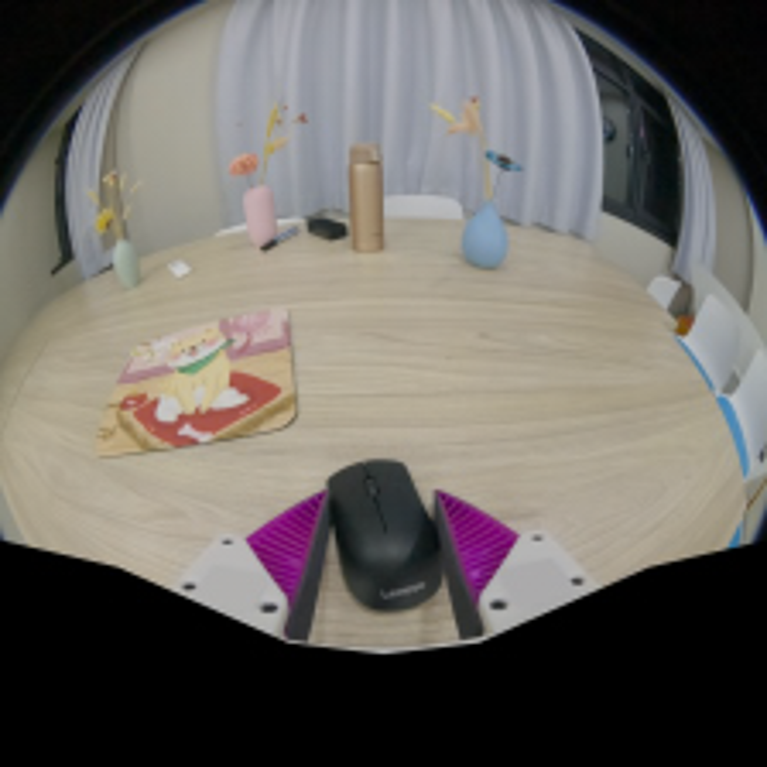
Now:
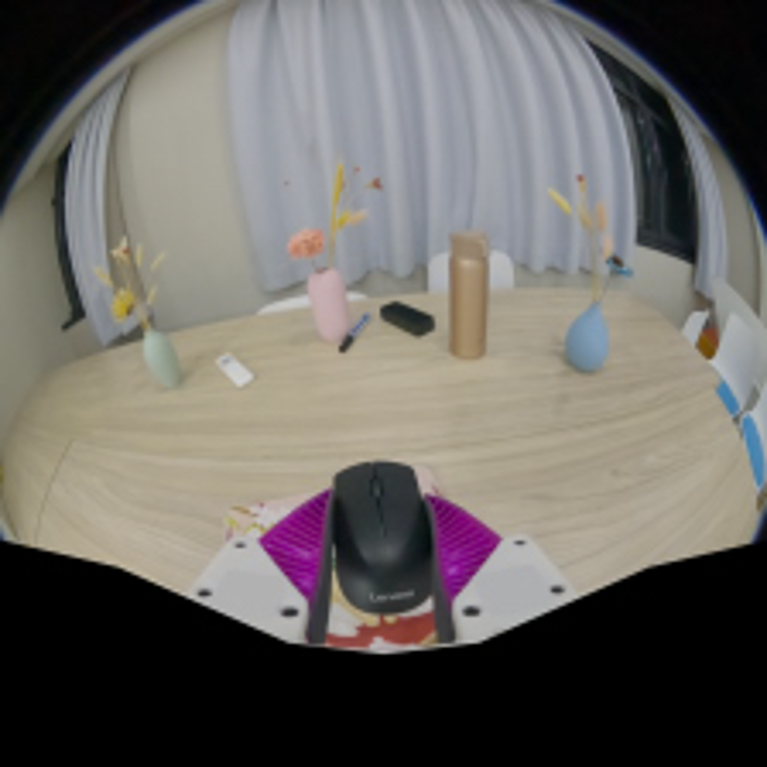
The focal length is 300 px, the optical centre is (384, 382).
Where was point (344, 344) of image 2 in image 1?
[266, 245]
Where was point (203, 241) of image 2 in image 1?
[182, 184]
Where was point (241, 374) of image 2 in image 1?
[183, 270]
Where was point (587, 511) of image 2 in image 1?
[433, 355]
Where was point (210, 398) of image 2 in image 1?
[155, 288]
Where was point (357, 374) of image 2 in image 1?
[267, 262]
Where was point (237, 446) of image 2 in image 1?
[161, 310]
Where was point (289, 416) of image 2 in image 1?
[204, 288]
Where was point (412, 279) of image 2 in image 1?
hidden
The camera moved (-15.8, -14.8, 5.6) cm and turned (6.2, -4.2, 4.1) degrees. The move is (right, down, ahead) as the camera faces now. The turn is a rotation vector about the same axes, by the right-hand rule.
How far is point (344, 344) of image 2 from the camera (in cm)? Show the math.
Same point in image 1: (266, 245)
Lens distortion: too large to triangulate
Depth by eye ≈ 56.6 cm
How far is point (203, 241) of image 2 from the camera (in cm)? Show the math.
Same point in image 1: (182, 184)
Lens distortion: too large to triangulate
Depth by eye ≈ 99.4 cm
